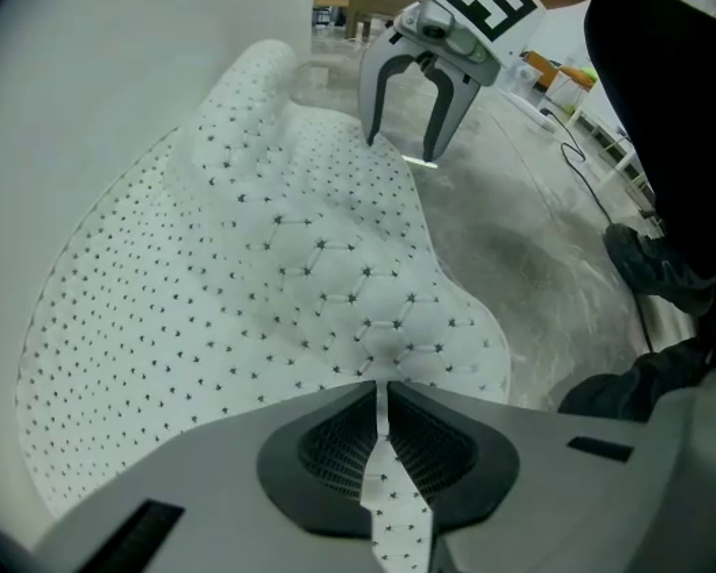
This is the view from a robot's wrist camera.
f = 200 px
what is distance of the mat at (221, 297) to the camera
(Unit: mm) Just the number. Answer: 130
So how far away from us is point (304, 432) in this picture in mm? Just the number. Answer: 59
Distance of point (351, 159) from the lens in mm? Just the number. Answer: 196
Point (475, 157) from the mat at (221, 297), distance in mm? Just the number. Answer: 347
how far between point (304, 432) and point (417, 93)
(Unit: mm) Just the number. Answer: 565
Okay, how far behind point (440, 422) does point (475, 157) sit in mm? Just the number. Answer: 177
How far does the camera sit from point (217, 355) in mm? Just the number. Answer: 116
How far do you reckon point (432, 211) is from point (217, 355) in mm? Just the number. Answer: 207
